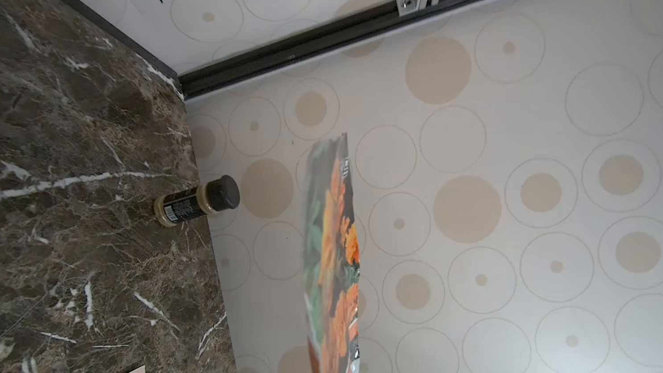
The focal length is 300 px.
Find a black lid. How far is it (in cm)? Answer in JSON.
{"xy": [221, 189], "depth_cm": 36.3}
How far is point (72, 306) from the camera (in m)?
0.266
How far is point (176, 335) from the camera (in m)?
0.384
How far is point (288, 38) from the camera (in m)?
0.519
